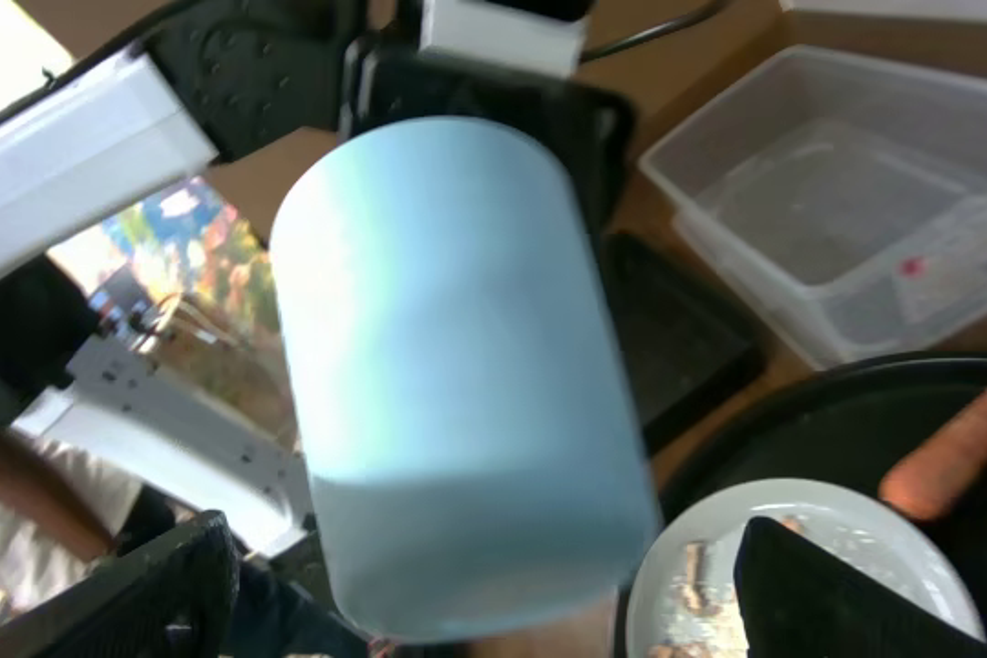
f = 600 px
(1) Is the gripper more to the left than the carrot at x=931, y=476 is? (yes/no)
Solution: yes
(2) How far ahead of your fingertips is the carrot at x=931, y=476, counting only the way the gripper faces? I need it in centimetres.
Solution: 19.9
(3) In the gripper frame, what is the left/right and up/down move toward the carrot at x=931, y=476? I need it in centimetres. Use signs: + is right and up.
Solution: 25.7, -14.5
